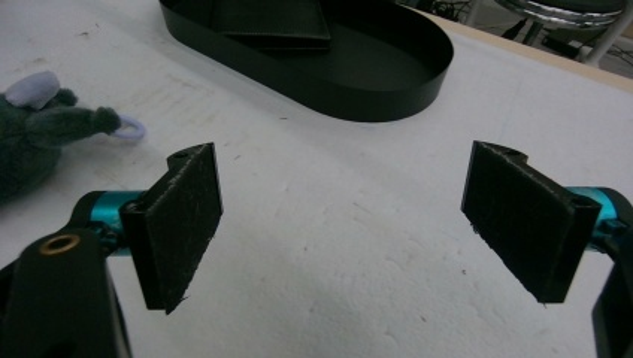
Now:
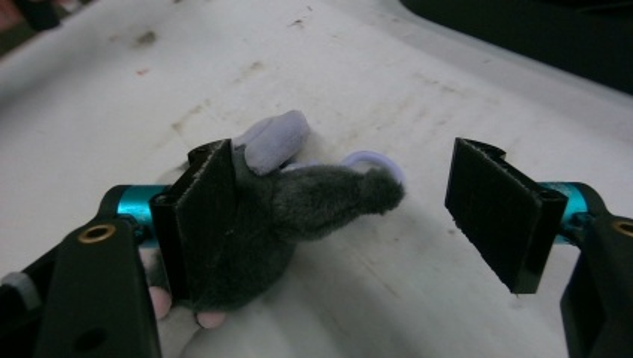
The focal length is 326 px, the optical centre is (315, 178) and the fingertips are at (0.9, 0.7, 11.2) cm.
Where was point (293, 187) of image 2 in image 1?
[43, 113]
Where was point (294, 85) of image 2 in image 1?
[74, 77]
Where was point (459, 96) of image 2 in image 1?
[191, 88]
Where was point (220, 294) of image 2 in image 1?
out of view
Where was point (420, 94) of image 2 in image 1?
[168, 86]
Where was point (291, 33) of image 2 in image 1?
[78, 41]
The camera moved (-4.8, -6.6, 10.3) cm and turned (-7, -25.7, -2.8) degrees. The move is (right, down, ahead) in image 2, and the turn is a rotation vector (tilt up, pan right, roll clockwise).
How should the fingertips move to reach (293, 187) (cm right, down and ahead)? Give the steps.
In image 1: (43, 113)
Lens distortion: small
Corrected for the turn = (43, 113) rotated by (7, 25.7, 2.8) degrees = (232, 81)
Disparity in y = 81 - 187 = -106 px
Pixels from centre = 81 - 178 = -97 px
Depth = (focal length * move down - pixels from centre * move ahead) / disparity = (326 * (-6.6) - (-97) * 10.3) / (-106) = (-2151.6 - (-999.1)) / (-106) = -1152.5 / (-106) = 10.9 cm
Right of the camera = (x - centre x) * depth / focal length = (293 - 315) * 10.9 / 326 = -0.7 cm
Down from the camera = (y - centre y) * depth / focal length = (187 - 178) * 10.9 / 326 = 0.3 cm
From the fingertips = (right, down, depth) - fingertips = (-0.7, 0.3, 10.9) - (0.9, 0.7, 11.2) = (-1.6, -0.4, -0.3) cm
Between the fingers? yes
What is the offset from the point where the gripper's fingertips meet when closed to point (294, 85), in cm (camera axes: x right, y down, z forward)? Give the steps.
In image 1: (74, 77)
Lens distortion: too large to triangulate
Estimated depth: about 20.4 cm
Right of the camera = (x - centre x) * depth / focal length = (294 - 315) * 20.4 / 326 = -1.3 cm
Down from the camera = (y - centre y) * depth / focal length = (85 - 178) * 20.4 / 326 = -5.8 cm
From the fingertips = (right, down, depth) - fingertips = (-1.3, -5.8, 20.4) - (0.9, 0.7, 11.2) = (-2.2, -6.5, 9.2) cm
Between the fingers? no
